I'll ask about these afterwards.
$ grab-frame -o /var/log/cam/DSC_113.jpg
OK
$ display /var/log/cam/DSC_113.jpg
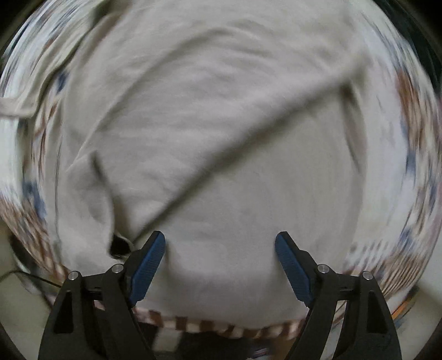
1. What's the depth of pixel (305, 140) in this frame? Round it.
5 inches
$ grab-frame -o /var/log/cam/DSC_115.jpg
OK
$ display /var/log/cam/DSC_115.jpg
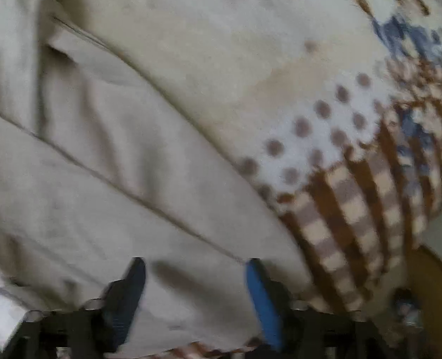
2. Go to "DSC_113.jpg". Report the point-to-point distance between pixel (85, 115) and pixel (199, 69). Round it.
5 inches
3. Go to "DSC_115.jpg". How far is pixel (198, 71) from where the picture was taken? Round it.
5 inches
